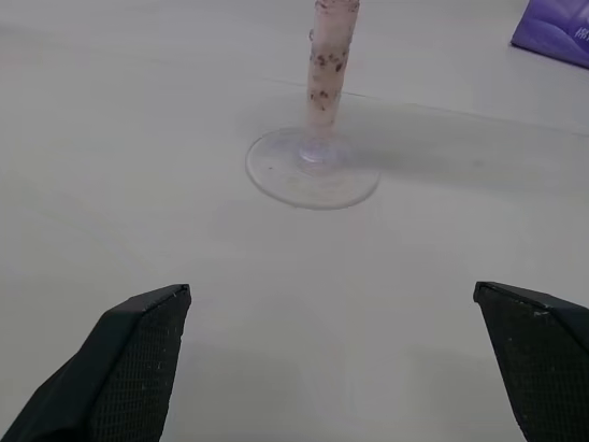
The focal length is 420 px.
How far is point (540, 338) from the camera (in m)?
0.078
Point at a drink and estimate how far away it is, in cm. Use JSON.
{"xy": [335, 15], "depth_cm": 16.6}
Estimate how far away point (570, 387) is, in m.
0.069
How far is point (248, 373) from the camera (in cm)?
11.9
